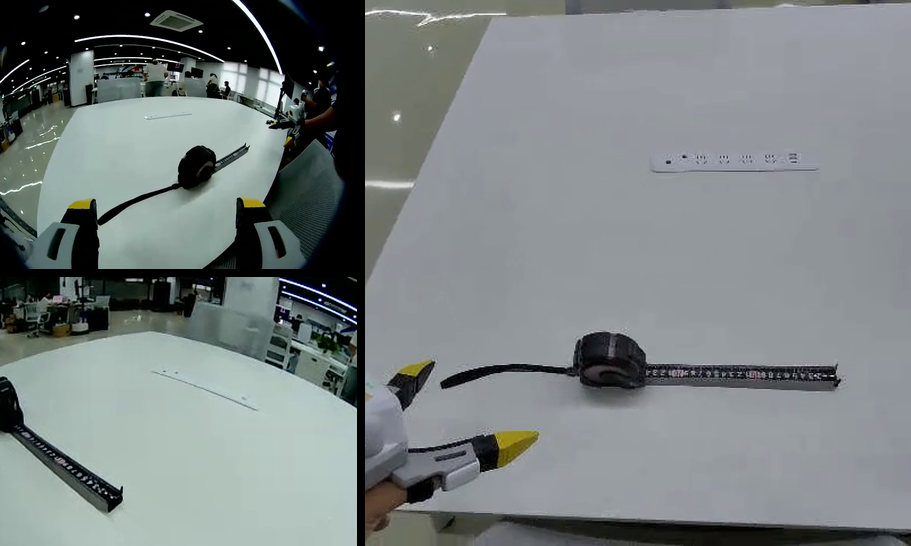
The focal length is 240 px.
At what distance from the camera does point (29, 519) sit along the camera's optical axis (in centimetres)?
20.7

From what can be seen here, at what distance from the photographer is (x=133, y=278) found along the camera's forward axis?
5.973 meters

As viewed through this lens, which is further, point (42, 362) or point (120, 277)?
point (120, 277)

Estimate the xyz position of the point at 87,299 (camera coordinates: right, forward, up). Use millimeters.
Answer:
(-1793, 4578, 2548)

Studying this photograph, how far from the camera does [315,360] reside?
8.689ft

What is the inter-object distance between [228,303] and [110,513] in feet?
19.192

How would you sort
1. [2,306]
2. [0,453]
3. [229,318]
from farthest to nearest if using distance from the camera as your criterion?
1. [2,306]
2. [229,318]
3. [0,453]

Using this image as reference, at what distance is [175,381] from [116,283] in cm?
629.3

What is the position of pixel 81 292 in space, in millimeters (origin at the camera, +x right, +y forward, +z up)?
(-1958, 4648, 2805)

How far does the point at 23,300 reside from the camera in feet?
14.862

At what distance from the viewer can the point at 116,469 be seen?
12.11 inches

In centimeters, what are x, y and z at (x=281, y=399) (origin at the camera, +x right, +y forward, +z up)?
(32.0, 69.1, 4.9)

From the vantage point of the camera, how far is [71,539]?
20.0 centimetres

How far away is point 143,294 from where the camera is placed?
6216 millimetres

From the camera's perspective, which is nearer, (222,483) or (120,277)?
(222,483)

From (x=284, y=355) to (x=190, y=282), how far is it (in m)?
4.677

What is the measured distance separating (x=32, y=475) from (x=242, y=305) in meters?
5.833

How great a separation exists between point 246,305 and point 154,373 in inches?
211.55

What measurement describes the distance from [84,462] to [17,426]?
15.0 cm

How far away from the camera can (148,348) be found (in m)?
0.928

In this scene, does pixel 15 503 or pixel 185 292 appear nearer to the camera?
pixel 15 503

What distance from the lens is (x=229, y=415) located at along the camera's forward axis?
20.24 inches

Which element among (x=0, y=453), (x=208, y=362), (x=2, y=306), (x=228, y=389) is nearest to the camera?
(x=0, y=453)
